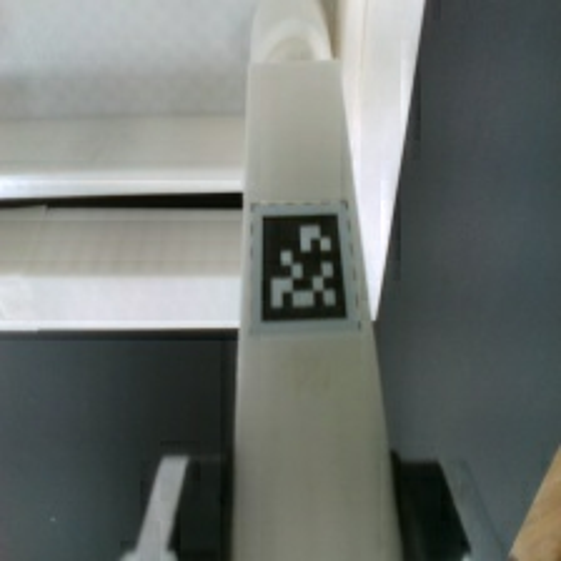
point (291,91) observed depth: 0.11 metres
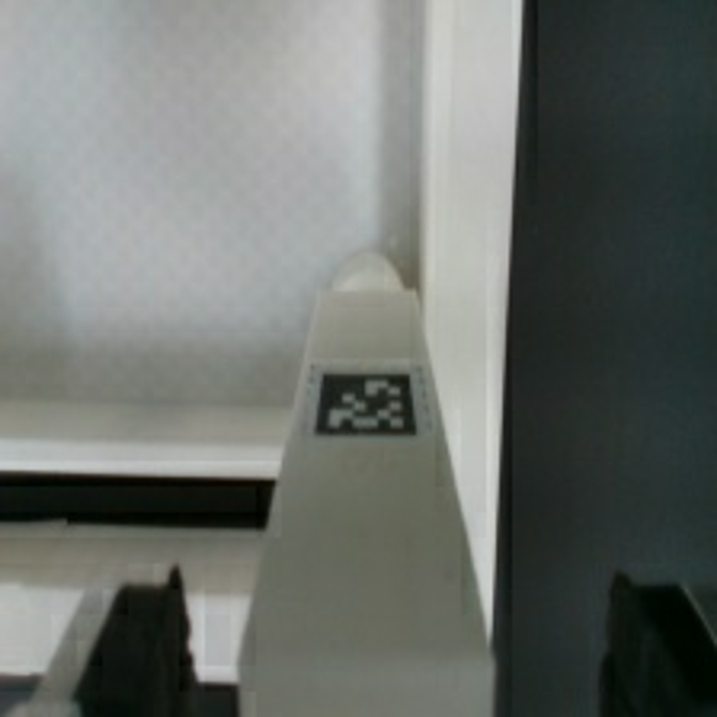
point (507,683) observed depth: 0.22 metres
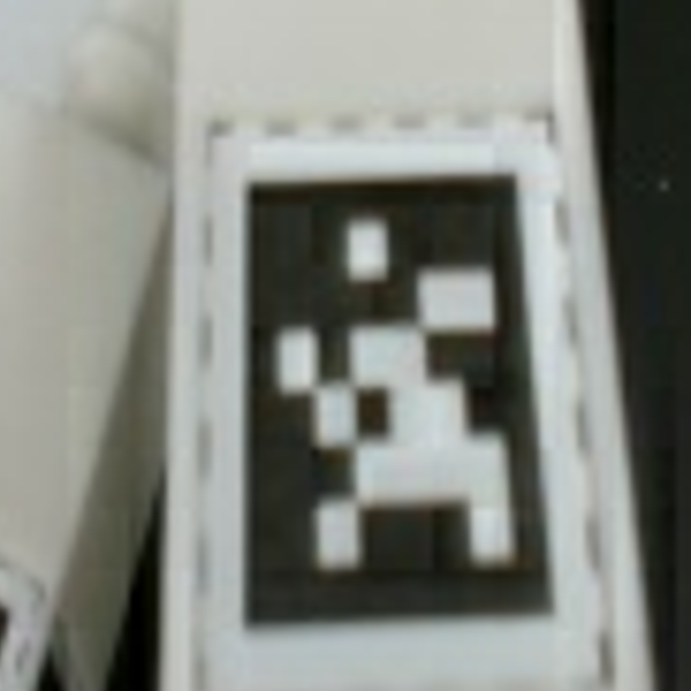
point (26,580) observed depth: 0.16 metres
